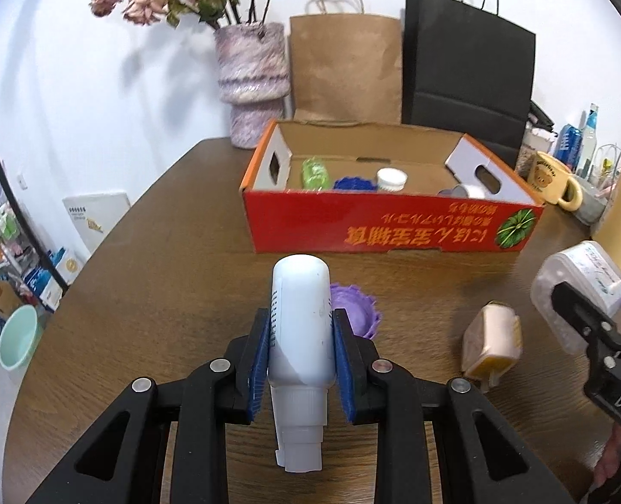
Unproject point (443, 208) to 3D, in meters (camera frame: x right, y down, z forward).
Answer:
(0.118, -0.038, 0.210)

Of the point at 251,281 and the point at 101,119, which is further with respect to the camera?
the point at 101,119

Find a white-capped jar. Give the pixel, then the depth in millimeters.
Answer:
(391, 179), 332 millimeters

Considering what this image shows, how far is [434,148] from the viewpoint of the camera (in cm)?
38.8

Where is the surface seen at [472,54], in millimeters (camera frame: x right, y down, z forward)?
(278, -331, 285)

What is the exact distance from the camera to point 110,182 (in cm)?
64.1

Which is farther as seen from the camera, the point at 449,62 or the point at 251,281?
the point at 449,62

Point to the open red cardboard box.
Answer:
[388,229]

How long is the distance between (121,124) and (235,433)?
2.469 ft

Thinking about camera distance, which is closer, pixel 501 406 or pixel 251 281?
pixel 501 406

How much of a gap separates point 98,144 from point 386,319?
2.821ft

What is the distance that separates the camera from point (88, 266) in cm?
23.4

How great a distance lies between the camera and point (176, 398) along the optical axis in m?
0.062

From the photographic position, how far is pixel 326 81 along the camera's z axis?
1.320 feet

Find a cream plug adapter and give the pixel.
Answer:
(493, 344)

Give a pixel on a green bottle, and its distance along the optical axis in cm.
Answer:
(315, 173), 30.5 cm

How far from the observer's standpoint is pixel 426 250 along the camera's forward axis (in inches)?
9.97

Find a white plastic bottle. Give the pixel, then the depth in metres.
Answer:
(300, 323), 0.103 metres

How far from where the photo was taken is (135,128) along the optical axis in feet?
1.725

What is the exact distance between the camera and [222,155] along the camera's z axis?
1.442 feet

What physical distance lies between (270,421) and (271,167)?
25.3 cm

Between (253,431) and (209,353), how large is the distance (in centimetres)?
6.8
